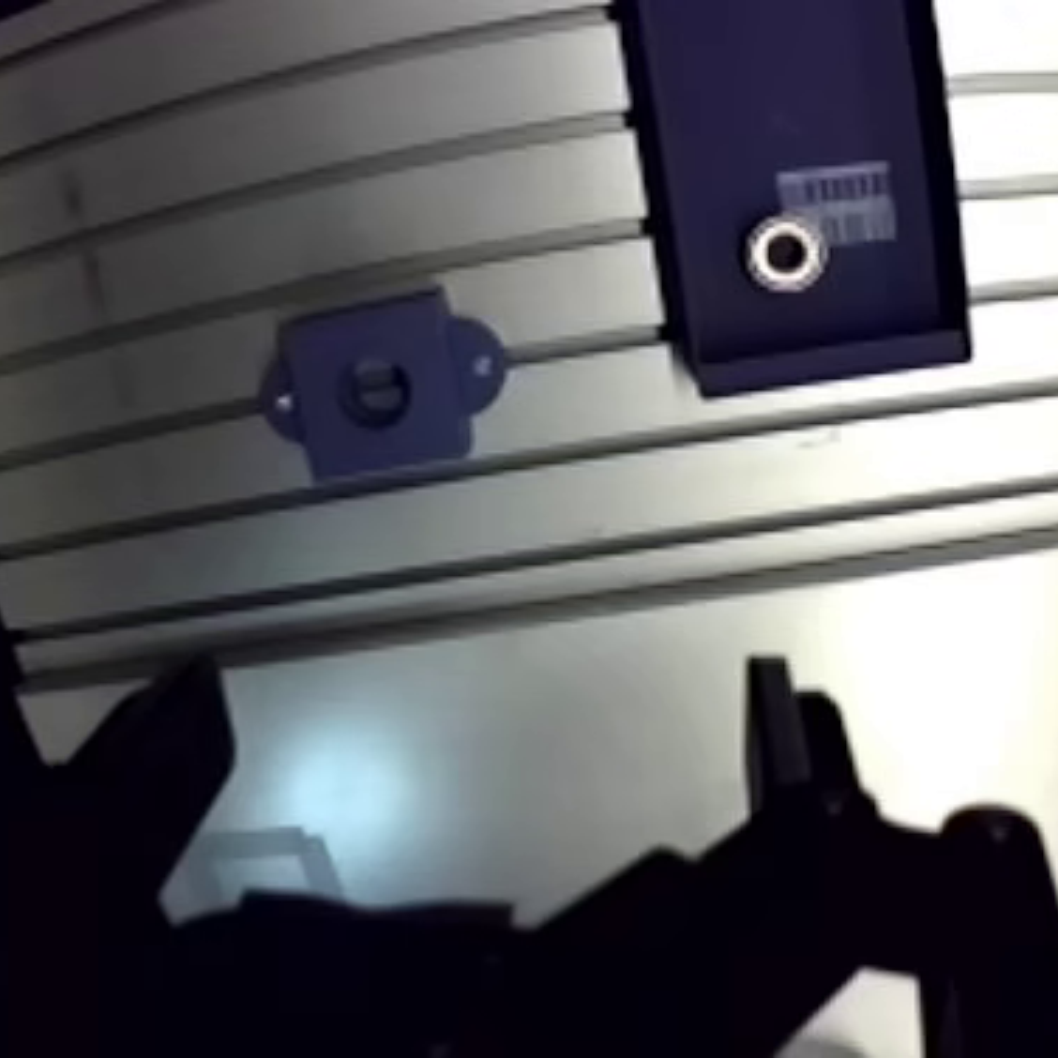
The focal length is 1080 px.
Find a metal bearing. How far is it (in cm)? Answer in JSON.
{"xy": [786, 251], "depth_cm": 46.7}
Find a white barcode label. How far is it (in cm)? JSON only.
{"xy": [837, 195], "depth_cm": 45.9}
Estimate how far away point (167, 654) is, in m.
0.54
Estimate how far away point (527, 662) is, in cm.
53.5
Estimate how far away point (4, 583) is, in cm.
51.8
